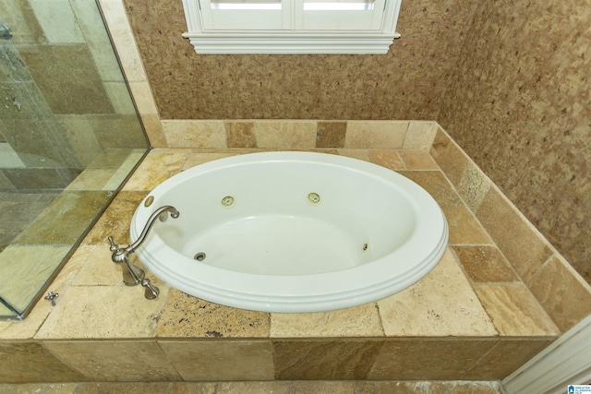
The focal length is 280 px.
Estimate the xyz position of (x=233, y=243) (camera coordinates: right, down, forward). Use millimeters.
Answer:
(-333, 246, 1470)

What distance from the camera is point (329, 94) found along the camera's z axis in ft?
4.74

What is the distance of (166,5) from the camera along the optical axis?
1.19m

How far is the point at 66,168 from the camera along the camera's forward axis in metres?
1.56

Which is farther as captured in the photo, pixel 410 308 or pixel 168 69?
pixel 168 69

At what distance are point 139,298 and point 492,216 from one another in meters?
1.31

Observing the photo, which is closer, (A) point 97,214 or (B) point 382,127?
(A) point 97,214

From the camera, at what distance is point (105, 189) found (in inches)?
52.0

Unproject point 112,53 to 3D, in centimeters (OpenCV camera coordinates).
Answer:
(-88, -69, 132)

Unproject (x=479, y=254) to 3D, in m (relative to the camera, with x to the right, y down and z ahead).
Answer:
(0.68, 0.21, 1.01)

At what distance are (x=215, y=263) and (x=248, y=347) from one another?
25.2 inches

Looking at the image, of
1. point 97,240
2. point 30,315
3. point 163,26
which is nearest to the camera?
point 30,315

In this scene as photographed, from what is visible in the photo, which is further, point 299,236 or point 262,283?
point 299,236

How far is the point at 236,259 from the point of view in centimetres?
140

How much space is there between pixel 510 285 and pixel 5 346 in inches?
61.3

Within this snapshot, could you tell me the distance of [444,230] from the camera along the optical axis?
1.04 m

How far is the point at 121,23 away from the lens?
1.24 metres

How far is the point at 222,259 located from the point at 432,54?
4.75 feet

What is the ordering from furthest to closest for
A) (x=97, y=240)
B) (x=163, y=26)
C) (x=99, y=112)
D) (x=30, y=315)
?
(x=99, y=112) → (x=163, y=26) → (x=97, y=240) → (x=30, y=315)

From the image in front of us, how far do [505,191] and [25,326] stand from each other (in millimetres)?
1637

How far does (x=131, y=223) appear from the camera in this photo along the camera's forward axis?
108 centimetres

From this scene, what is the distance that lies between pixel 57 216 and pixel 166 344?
0.88 meters

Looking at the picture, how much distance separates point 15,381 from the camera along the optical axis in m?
0.95
